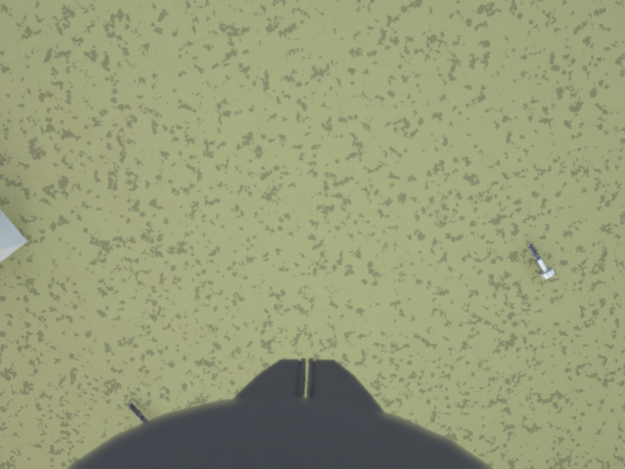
distance from camera to the point at (299, 17) (inches): 8.6
distance camera to the point at (523, 275) (inches): 9.5
the bolt seen at (544, 269) distance from lens (inches): 9.3
the point at (312, 345) z distance from camera (inches): 9.8
point-to-point distance the point at (523, 275)–the bolt seen at (544, 269) (inches): 0.4
distance the point at (448, 389) to the point at (299, 17) (inches): 8.4
